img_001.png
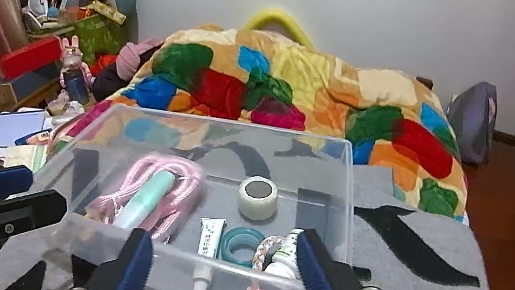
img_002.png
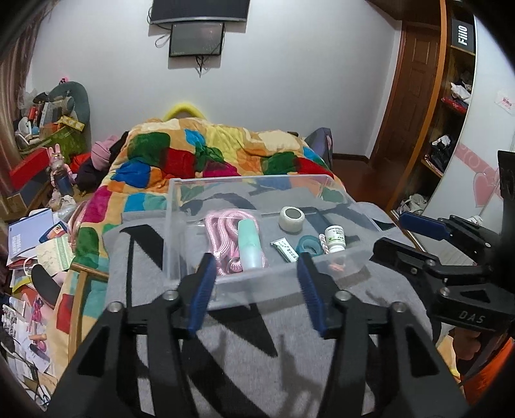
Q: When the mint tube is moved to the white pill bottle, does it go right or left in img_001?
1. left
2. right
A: 2
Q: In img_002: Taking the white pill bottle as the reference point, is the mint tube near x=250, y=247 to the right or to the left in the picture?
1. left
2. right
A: 1
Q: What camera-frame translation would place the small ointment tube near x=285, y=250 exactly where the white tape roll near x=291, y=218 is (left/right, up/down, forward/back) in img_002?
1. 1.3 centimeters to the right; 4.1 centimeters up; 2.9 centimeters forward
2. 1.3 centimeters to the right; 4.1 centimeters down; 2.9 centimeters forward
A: 1
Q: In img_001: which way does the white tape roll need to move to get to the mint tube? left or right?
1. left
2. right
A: 1
